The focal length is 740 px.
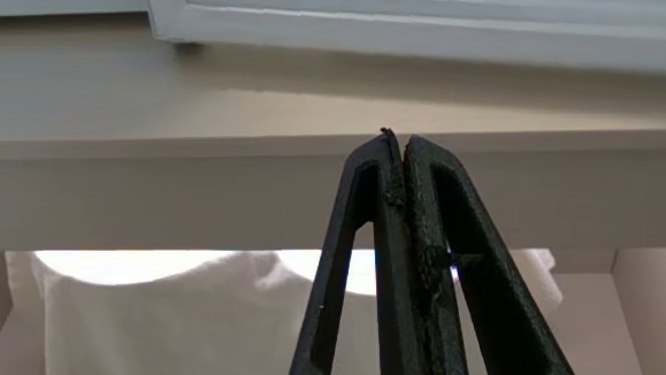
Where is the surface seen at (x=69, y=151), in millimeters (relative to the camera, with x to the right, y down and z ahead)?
(-161, -22, 458)

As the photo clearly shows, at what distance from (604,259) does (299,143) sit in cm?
67.6

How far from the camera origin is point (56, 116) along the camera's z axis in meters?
0.470

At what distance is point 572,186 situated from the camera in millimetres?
462

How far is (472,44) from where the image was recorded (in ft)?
1.536

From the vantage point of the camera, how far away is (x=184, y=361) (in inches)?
29.68

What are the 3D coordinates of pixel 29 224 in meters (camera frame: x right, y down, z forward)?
(-0.204, 0.025, 0.504)

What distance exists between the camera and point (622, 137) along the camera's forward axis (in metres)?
0.434

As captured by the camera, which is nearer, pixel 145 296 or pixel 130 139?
pixel 130 139

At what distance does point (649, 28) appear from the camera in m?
0.446

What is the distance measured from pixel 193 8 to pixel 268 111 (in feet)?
0.271

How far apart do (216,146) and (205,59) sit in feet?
0.287

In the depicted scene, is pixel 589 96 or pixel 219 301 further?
pixel 219 301

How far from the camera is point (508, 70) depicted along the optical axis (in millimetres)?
480

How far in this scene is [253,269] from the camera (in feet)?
2.320

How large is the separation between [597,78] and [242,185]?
0.233 meters

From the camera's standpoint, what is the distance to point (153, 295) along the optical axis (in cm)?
71.6

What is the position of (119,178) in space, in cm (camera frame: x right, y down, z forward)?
(-13.4, -0.5, 47.1)

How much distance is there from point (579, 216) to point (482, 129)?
9.8 centimetres

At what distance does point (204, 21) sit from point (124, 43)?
82mm
